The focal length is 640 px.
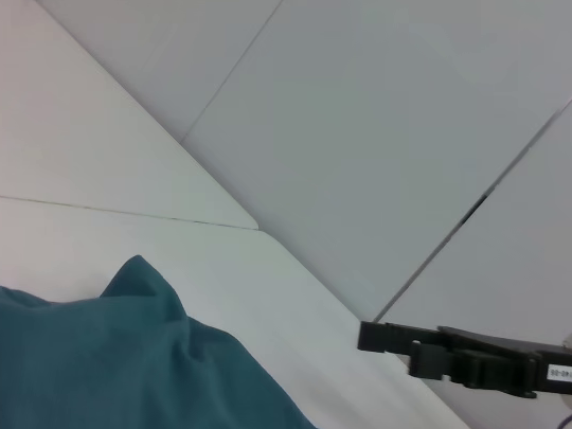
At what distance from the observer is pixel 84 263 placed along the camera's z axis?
462 mm

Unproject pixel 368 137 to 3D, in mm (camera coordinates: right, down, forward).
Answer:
(105, -99, 828)

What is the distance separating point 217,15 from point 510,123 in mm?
434

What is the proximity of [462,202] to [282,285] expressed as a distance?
0.241m

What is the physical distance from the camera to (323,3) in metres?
0.861

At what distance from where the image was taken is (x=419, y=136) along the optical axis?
801 mm

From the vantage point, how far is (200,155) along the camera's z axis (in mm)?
931

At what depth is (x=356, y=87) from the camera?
83.7 centimetres

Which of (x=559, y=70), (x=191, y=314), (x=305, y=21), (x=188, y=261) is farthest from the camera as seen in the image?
(x=305, y=21)

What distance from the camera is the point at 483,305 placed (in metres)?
0.765

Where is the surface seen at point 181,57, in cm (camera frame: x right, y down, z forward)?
(-15.4, -23.2, 95.1)

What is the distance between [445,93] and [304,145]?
0.625 feet

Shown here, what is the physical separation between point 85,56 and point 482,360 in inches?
30.35

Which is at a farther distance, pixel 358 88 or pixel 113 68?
pixel 113 68

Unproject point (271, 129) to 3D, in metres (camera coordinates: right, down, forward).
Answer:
(-0.020, -0.117, 0.885)

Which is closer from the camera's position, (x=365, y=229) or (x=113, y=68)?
(x=365, y=229)

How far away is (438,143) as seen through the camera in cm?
79.2

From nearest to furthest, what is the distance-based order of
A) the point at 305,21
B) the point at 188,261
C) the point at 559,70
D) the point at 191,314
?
the point at 191,314, the point at 188,261, the point at 559,70, the point at 305,21

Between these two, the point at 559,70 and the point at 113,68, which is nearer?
the point at 559,70

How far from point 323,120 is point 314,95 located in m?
0.037

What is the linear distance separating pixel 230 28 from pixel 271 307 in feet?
1.503

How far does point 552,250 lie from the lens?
73.8 cm

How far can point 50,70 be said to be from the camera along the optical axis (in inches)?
31.67
